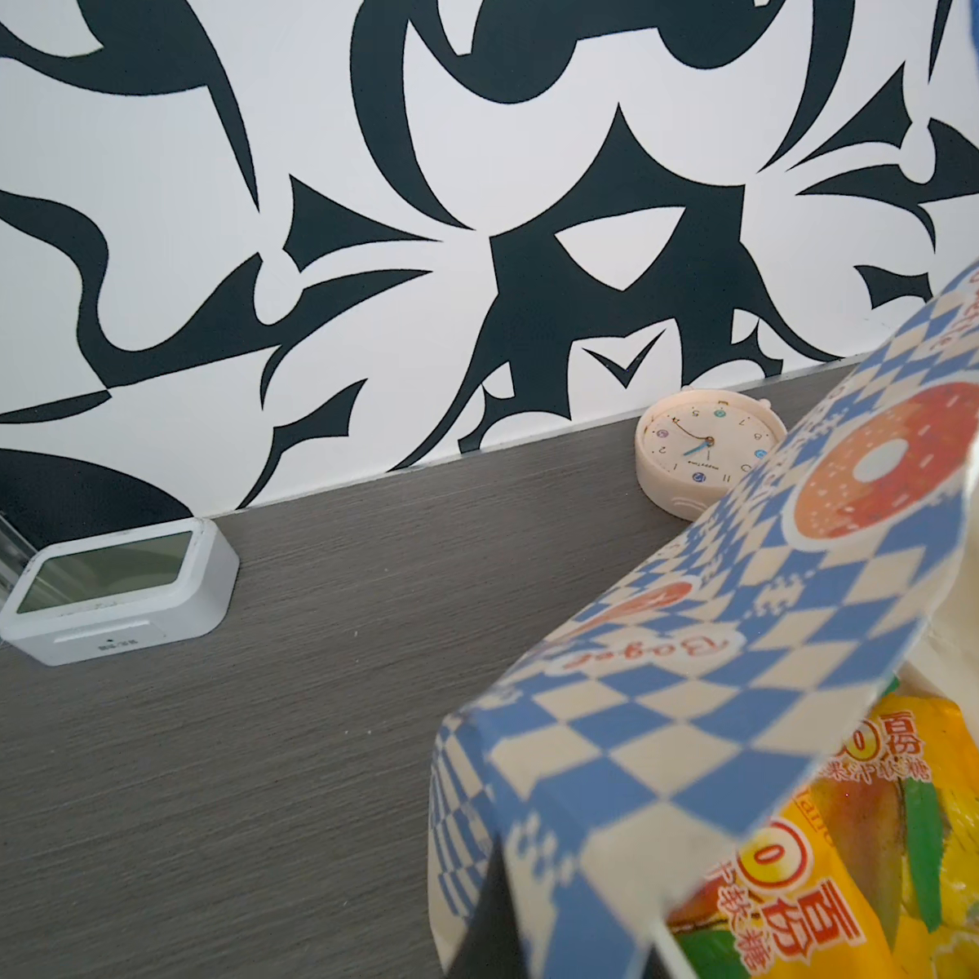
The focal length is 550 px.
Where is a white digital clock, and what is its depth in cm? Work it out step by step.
Pixel: (130, 589)
Opposite edges: (106, 535), (129, 650)
Span in pixels = sqrt((129 - 106)**2 + (650 - 535)**2) = 117 px
Physical span ~ 8.5 cm
Depth = focal length * physical span / span in pixels = 550 * 8.5 / 117 = 40.0 cm
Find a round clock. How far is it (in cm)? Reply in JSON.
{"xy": [706, 436], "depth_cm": 46.4}
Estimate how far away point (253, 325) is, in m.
0.447
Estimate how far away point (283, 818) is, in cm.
31.2
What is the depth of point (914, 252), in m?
0.564
